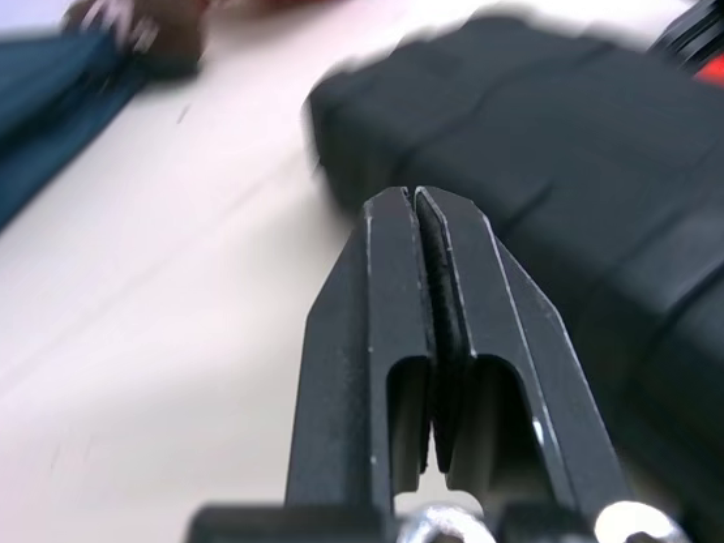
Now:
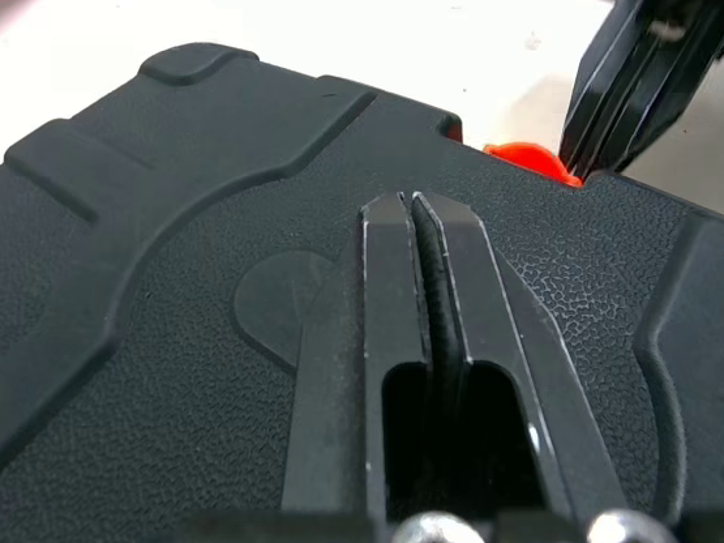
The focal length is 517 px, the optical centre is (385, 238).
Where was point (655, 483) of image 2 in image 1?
on the gripper
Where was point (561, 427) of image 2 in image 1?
on the gripper
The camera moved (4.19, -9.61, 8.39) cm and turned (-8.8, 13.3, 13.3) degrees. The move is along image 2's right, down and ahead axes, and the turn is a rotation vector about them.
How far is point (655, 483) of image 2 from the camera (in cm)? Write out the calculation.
Same point in image 1: it moves with the camera, so can't triangulate
Depth ~ 8.1 cm
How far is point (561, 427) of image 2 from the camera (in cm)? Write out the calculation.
Same point in image 1: it moves with the camera, so can't triangulate
Depth ~ 5.5 cm
